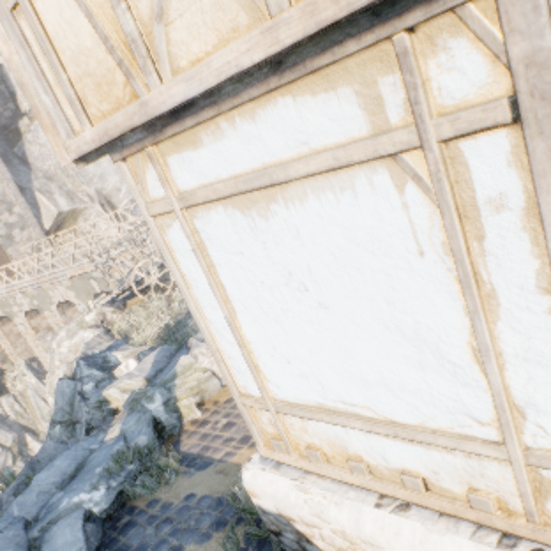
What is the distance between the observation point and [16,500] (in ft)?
24.5

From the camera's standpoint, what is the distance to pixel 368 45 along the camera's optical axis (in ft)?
8.45

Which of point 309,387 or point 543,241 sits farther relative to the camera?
point 309,387

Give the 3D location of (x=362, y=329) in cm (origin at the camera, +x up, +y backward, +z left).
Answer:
(-35, -348, -51)

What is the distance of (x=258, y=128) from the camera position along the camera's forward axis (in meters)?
3.25

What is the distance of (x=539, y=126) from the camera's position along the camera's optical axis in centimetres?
231

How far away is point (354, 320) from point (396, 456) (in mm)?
1104

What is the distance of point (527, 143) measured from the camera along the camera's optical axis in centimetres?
236

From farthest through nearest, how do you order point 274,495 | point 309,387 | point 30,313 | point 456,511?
point 30,313
point 274,495
point 309,387
point 456,511

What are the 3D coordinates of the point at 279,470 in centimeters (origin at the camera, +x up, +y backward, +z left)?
(-174, -482, -3)

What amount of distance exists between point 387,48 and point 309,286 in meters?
1.46

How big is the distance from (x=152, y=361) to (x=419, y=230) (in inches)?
333

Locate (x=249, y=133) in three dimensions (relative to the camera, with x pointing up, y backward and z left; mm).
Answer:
(763, -3316, 164)

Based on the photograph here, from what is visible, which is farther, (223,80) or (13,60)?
(13,60)

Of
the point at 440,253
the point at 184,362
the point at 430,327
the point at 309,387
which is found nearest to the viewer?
the point at 440,253

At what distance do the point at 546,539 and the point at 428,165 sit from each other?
89.5 inches

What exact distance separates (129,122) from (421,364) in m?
2.27

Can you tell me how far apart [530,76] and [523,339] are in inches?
46.6

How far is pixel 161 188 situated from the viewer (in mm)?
4118

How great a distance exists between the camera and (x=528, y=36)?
220 cm

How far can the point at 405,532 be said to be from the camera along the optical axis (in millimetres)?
3807

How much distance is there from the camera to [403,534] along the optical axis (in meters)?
3.82

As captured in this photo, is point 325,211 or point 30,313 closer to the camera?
point 325,211
